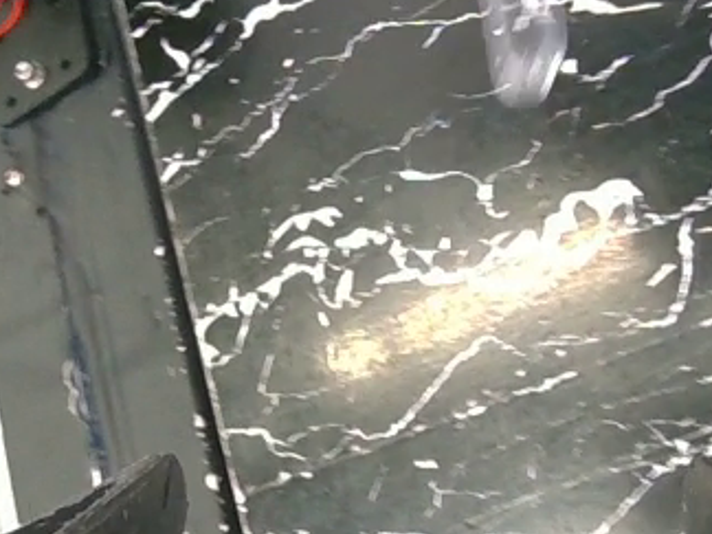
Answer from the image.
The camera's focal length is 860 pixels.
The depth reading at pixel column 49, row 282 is 45 cm.
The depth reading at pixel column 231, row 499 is 37 cm.
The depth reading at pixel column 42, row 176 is 47 cm.
